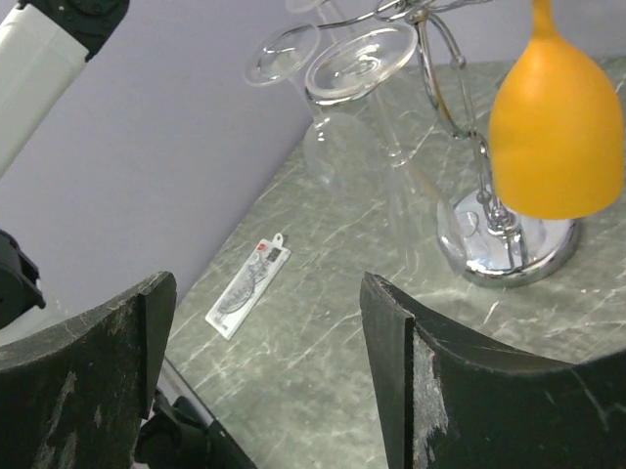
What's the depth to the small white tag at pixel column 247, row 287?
The depth is 71.6 cm.
